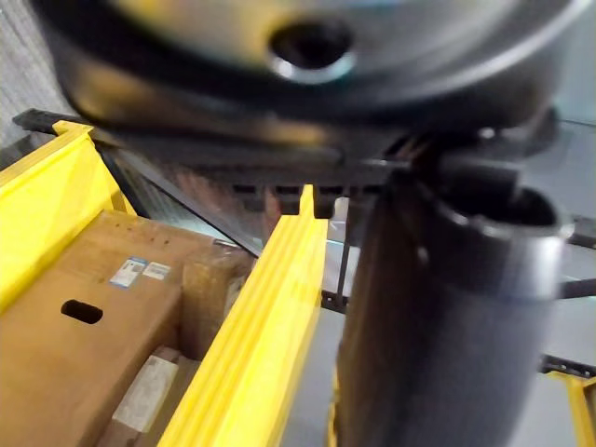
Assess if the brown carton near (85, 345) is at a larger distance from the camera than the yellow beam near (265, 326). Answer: Yes
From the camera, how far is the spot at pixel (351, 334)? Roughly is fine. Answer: About 7 centimetres
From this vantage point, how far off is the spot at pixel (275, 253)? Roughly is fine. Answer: About 34 centimetres
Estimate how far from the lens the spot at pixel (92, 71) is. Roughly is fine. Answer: About 4 centimetres
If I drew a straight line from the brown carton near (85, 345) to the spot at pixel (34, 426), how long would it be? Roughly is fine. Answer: About 12 centimetres
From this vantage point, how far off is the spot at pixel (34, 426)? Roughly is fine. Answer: About 39 centimetres
